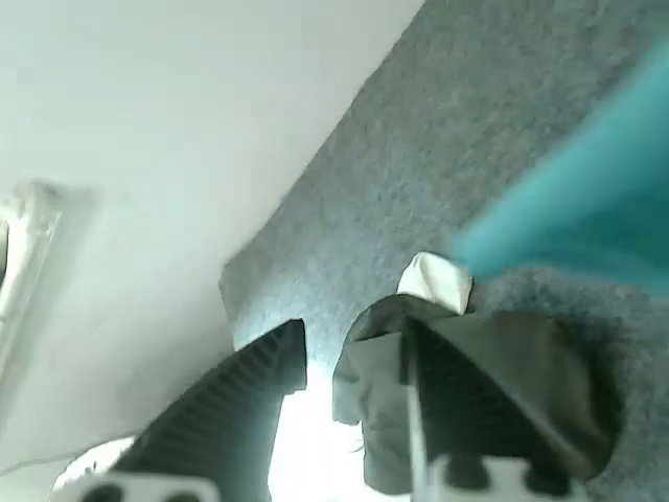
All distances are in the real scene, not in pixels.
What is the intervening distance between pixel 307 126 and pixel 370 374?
359 millimetres

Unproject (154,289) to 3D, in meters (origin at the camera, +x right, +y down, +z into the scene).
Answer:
(-0.265, 0.066, 0.742)

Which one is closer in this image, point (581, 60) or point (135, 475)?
point (135, 475)

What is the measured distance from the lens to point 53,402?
0.871 metres

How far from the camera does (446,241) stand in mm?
393

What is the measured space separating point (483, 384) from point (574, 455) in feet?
0.731

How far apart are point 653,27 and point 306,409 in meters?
0.421

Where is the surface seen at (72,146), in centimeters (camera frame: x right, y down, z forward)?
(-27.3, -10.8, 51.8)

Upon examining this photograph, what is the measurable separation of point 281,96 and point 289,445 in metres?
0.390

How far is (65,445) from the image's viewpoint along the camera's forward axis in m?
1.003

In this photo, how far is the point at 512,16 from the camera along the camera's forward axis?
36.8 centimetres

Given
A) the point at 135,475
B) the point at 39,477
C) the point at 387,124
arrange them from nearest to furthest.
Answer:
the point at 135,475 < the point at 387,124 < the point at 39,477

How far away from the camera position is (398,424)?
0.321 metres

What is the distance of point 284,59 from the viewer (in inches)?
20.99

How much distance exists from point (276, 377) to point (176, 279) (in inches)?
26.39

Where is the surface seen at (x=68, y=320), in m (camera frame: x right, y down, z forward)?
(-0.387, 0.111, 0.722)

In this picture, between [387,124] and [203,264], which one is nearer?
[387,124]

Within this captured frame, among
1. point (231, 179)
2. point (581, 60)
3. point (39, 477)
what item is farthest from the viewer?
point (39, 477)

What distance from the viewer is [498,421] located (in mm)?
89

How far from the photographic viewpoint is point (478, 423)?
88mm

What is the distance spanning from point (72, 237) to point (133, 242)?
0.074 metres

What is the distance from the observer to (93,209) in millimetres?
589
